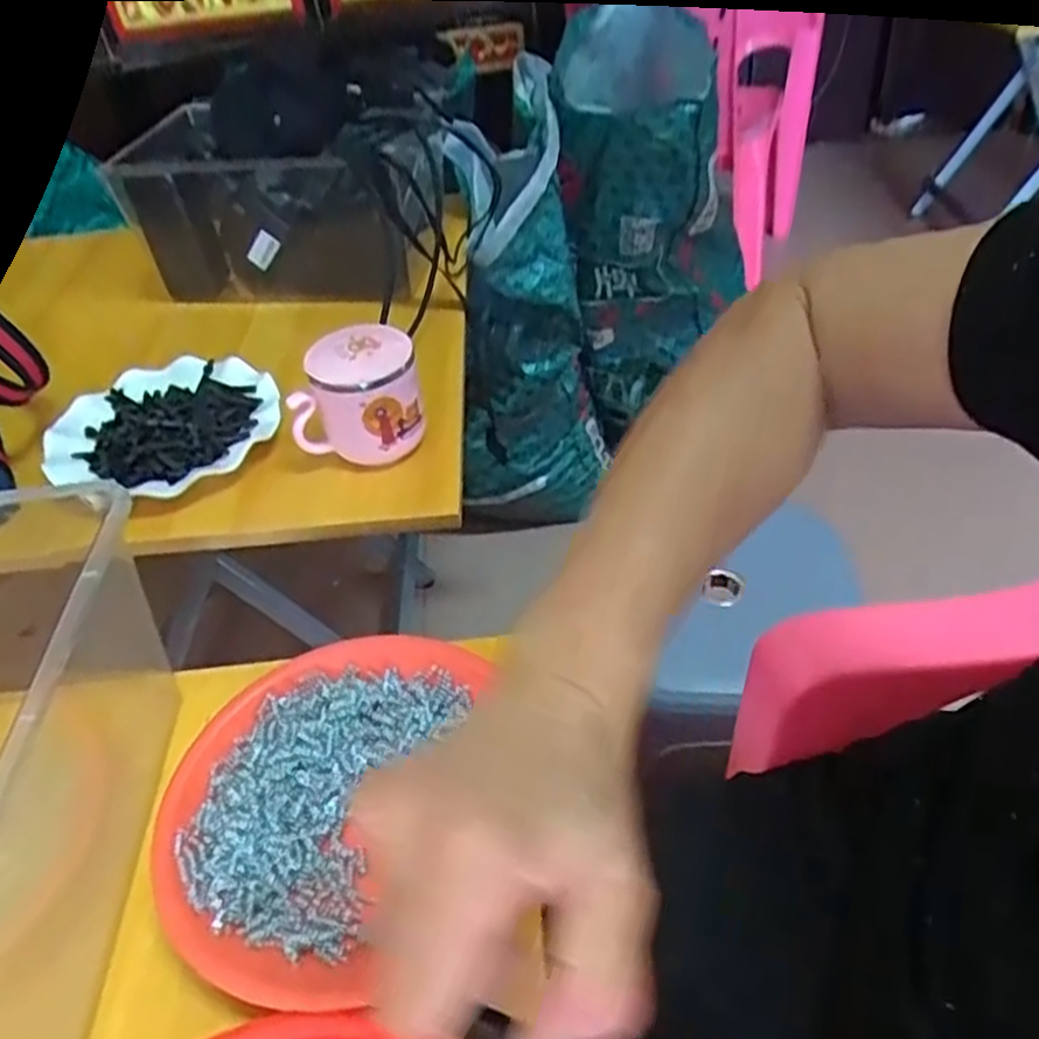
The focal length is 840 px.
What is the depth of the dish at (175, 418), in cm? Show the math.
Edges: (41, 461), (280, 404)
Physical span ~ 20.0 cm
Span in pixels = sqrt((280 - 41)**2 + (461 - 404)**2) = 246 px
Depth = focal length * physical span / span in pixels = 840 * 20.0 / 246 = 68.3 cm
